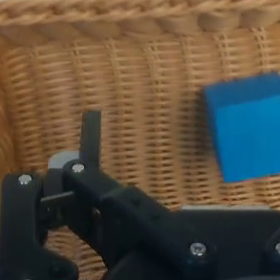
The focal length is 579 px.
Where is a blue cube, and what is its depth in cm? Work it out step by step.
Position in the image: (252, 125)
Opposite edges: (246, 80), (264, 175)
Size in the image = sqrt((264 - 246)^2 + (175 - 80)^2) = 97 px
True size ≈ 6.3 cm
Depth = focal length * true size / size in the image = 579 * 6.3 / 97 = 37.6 cm
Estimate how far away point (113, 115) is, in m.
0.40
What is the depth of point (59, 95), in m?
0.39
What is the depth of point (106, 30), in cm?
35.3
